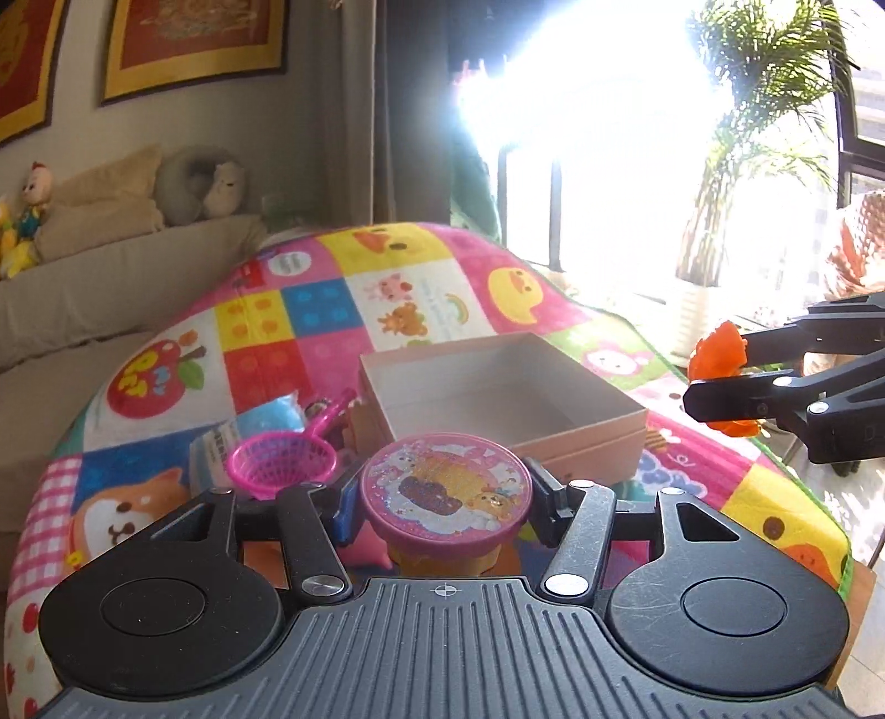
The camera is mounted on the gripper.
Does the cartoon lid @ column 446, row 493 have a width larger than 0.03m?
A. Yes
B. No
A.
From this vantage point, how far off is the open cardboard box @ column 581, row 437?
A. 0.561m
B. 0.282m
B.
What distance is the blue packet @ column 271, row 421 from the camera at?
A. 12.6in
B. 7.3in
A.
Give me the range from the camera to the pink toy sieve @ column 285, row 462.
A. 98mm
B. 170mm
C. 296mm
C.
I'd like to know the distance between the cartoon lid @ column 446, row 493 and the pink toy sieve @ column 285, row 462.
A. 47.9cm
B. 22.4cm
B.
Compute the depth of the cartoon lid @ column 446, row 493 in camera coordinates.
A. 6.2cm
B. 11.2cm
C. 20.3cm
B.
